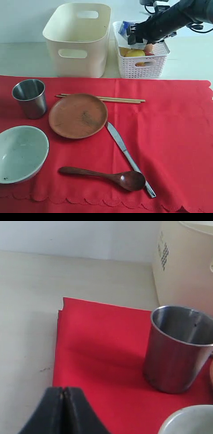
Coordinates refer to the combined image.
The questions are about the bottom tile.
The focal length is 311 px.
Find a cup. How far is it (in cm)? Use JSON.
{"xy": [181, 347], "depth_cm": 31.5}
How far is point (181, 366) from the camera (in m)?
0.330
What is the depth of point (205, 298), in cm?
46.3
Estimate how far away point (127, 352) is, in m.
0.405
